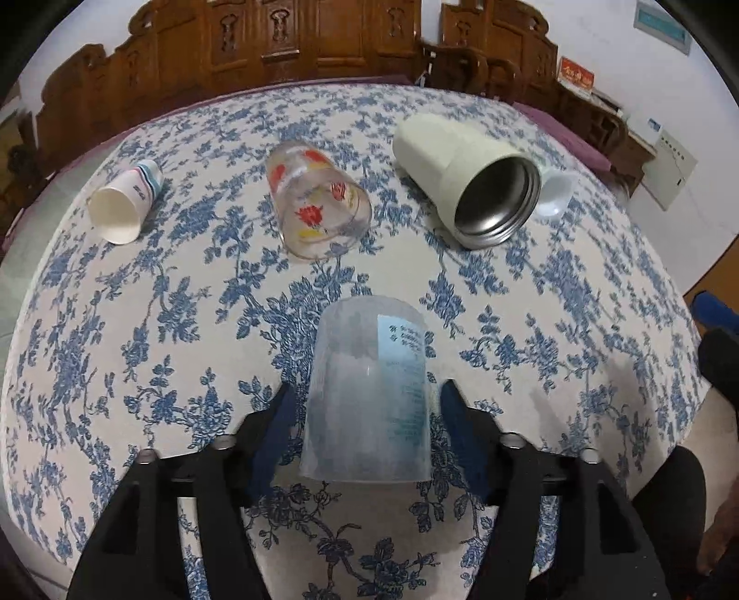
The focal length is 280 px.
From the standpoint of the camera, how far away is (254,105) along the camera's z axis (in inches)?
15.77

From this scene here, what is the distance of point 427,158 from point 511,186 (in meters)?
0.081

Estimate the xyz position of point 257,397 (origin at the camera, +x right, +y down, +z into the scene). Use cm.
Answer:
(-6.5, 4.9, 15.1)

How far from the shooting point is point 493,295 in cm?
20.2

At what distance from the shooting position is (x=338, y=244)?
211 mm

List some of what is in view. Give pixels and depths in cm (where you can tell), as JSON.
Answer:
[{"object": "blue-flowered tablecloth", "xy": [138, 332], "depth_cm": 16.3}, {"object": "translucent frosted plastic cup", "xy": [366, 392], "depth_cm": 10.3}, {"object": "white paper cup", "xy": [123, 205]}, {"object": "cream steel-lined tumbler", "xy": [467, 178], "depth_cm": 16.3}]

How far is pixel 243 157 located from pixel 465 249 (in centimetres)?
28.1

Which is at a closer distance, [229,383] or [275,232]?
[229,383]

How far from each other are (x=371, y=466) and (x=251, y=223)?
215mm

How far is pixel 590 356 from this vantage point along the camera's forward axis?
0.180 metres

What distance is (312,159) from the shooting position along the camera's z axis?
18.1cm

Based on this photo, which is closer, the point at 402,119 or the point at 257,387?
the point at 257,387

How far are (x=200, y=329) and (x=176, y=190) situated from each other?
0.208 meters

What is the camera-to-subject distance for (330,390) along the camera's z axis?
107mm

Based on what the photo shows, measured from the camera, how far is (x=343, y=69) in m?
0.848

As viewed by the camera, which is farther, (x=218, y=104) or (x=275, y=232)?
(x=218, y=104)

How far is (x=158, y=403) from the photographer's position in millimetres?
140

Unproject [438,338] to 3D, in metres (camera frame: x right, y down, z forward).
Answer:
(0.045, 0.016, 0.181)
